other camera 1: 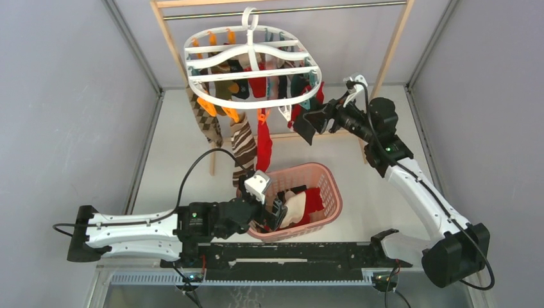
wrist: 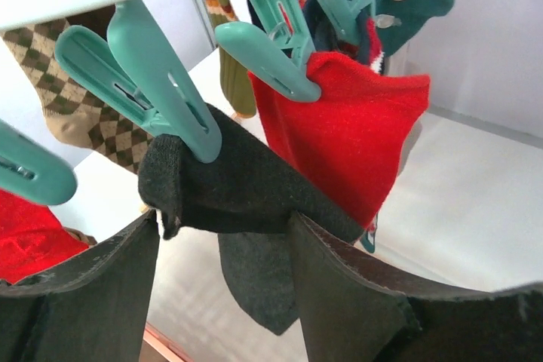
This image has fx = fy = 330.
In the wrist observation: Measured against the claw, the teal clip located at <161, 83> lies left.
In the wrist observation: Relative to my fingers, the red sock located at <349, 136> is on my right.
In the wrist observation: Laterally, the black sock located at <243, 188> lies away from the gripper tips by 8 millimetres right.
